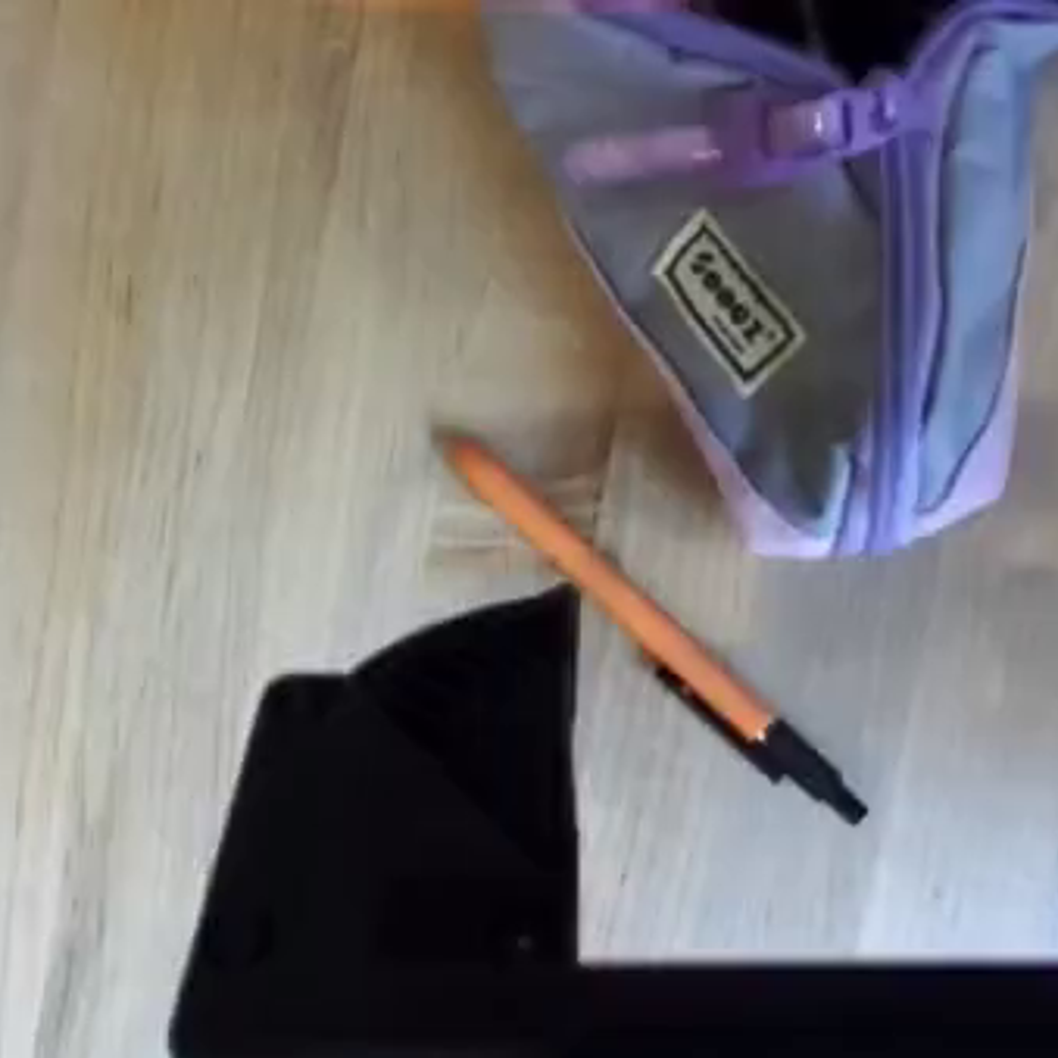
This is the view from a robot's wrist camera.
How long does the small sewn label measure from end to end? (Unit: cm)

3.7

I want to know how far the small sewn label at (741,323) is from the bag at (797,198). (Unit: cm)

3.0

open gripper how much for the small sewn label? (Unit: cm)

1.8

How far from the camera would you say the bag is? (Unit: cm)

23.8

